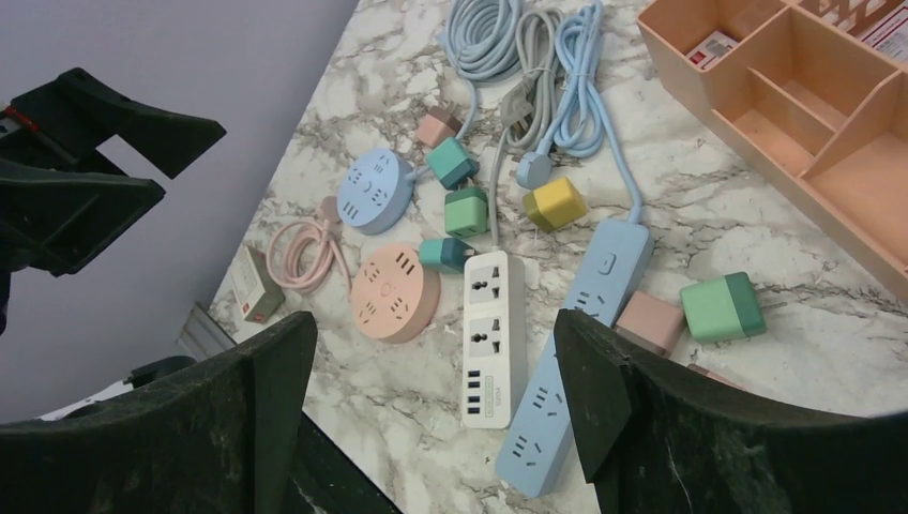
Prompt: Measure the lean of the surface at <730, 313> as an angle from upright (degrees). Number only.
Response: 88

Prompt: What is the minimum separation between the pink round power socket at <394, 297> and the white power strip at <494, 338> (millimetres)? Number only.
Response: 53

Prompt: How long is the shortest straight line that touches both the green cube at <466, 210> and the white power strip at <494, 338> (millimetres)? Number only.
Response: 40

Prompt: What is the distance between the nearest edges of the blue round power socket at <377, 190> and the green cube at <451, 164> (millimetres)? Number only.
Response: 50

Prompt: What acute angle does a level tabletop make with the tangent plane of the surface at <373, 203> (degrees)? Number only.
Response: 2

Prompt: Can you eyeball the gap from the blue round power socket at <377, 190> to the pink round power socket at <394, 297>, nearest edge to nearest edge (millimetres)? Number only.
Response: 44

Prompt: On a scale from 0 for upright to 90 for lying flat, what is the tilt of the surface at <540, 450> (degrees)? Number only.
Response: 89

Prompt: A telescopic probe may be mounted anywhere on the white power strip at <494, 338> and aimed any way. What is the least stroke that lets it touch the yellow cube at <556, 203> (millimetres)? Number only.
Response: 37

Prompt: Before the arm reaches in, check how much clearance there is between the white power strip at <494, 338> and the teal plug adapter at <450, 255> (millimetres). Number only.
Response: 17

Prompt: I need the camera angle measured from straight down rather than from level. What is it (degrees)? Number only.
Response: 41

